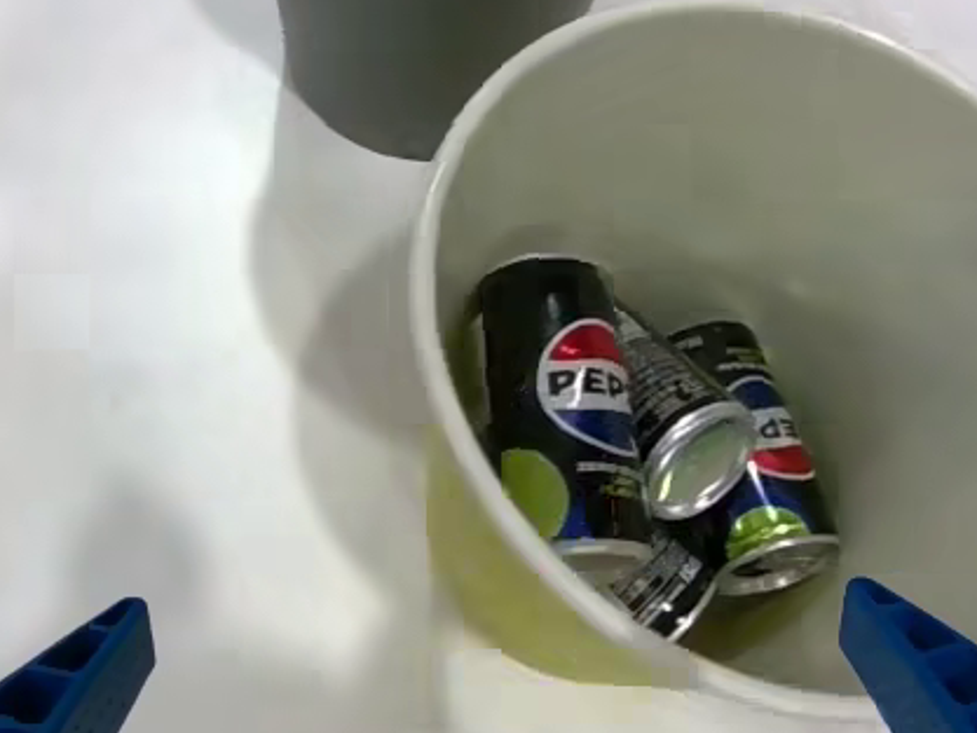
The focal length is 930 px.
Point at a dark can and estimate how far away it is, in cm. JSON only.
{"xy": [781, 523], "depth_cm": 33.9}
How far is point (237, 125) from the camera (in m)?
0.498
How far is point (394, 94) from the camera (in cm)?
45.7
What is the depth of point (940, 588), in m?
0.284
